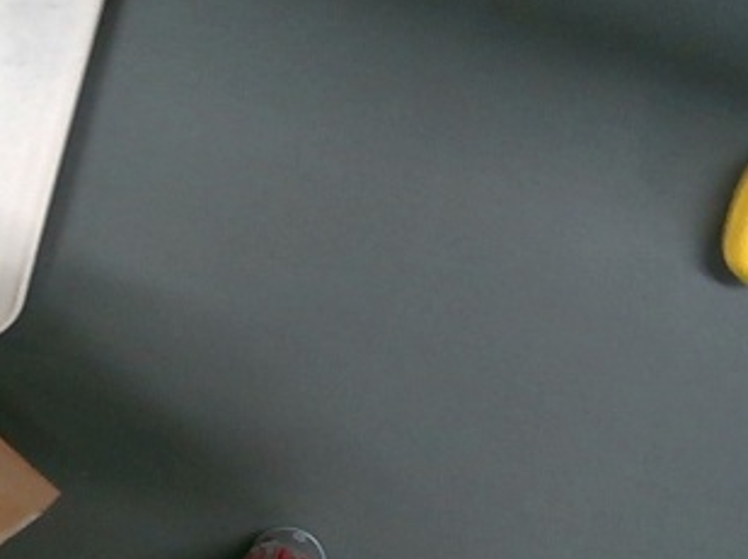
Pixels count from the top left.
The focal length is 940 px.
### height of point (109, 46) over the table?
0.0 in.

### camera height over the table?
23.3 in.

